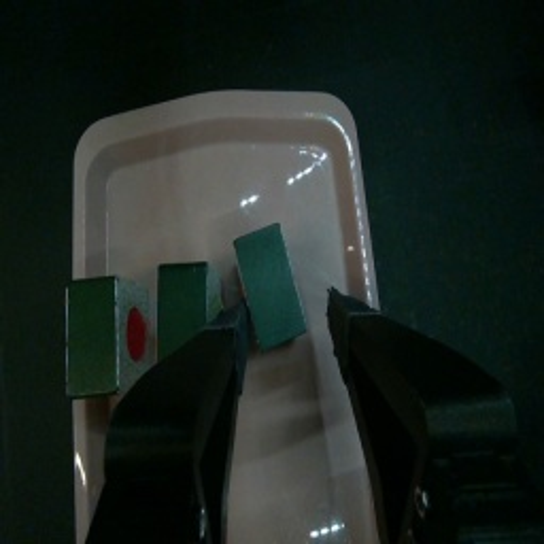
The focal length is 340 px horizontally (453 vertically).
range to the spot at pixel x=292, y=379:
158 mm
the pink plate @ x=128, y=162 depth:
169 mm
